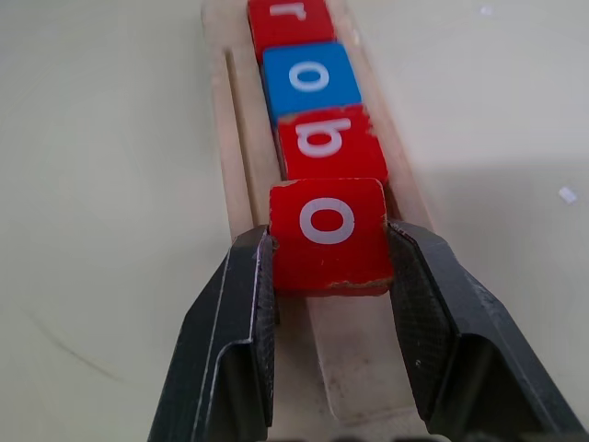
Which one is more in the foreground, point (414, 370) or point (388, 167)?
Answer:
point (414, 370)
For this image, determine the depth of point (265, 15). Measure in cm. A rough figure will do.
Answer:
14
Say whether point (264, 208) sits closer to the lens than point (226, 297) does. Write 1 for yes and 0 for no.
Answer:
0
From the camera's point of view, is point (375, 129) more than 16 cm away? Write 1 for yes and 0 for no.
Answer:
0
